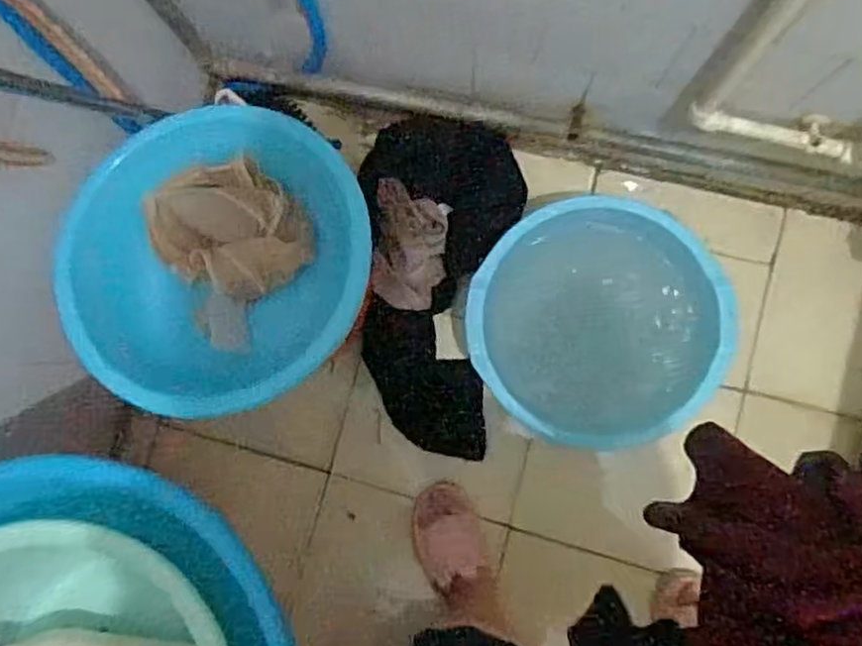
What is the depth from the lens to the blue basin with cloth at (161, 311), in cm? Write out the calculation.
Edges: (52, 261), (369, 261)
True size across the line of sight ≈ 35.8 cm
Apparent size = 369 - 52 = 317 px
Focal length ≈ 700 px
Distance = focal length × true size / apparent size = 700 × 35.8 / 317 = 79.1 cm
